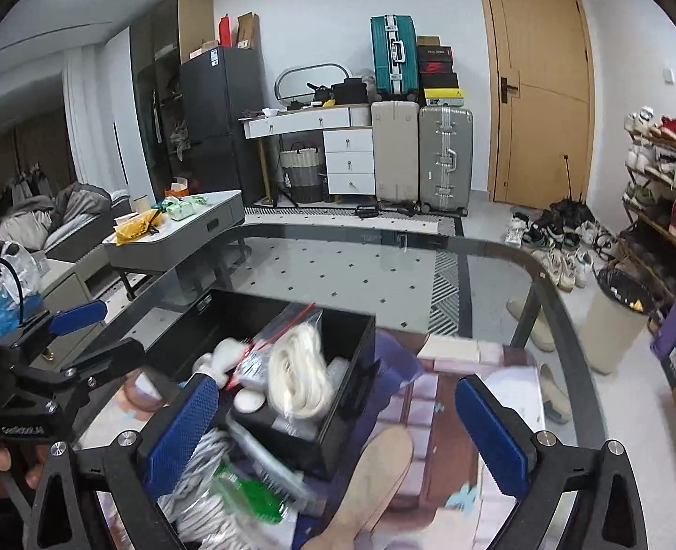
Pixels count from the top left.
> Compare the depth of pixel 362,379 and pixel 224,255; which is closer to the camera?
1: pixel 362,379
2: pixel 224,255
1
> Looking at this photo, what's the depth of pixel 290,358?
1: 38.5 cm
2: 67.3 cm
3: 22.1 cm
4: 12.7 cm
3
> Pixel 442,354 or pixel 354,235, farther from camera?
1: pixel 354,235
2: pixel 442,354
1
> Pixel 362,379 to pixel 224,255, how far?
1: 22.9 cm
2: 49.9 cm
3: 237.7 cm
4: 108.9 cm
2
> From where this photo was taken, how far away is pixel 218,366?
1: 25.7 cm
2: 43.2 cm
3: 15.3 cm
1
